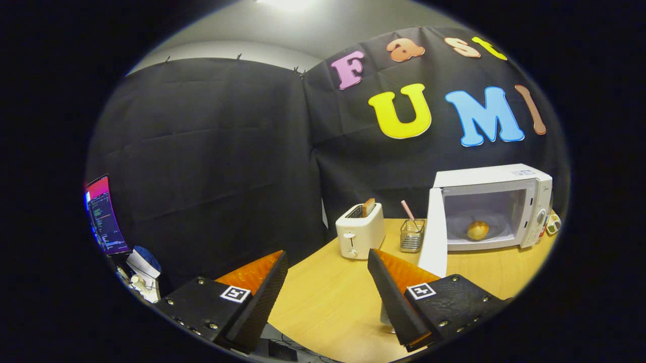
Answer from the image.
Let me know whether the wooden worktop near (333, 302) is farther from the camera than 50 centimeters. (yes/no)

no

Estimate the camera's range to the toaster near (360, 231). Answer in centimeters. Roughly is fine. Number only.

46

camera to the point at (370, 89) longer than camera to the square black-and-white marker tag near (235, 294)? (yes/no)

yes

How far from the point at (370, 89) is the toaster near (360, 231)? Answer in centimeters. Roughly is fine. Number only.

84

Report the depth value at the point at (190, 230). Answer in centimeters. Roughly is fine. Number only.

51

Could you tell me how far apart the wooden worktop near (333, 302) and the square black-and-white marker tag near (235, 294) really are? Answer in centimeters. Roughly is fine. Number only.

38

